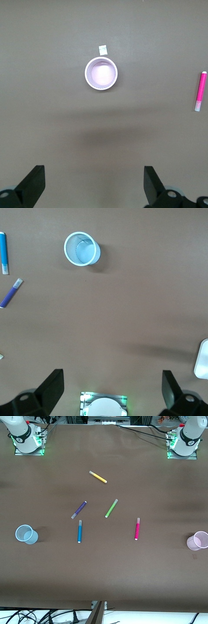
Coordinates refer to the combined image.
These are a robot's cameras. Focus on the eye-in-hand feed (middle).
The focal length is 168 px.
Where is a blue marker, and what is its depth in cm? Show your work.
Pixel: (3, 252)
Edge pixels: (2, 231), (5, 274)
Apparent size = sqrt((5 - 2)^2 + (274 - 231)^2) = 43 px
True size ≈ 13.6 cm
Distance from the camera = focal length * true size / apparent size = 168 * 13.6 / 43 = 53.1 cm
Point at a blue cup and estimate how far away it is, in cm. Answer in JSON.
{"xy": [81, 248], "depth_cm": 55.1}
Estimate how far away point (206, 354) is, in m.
0.64
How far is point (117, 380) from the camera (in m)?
0.69
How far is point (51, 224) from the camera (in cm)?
53.7
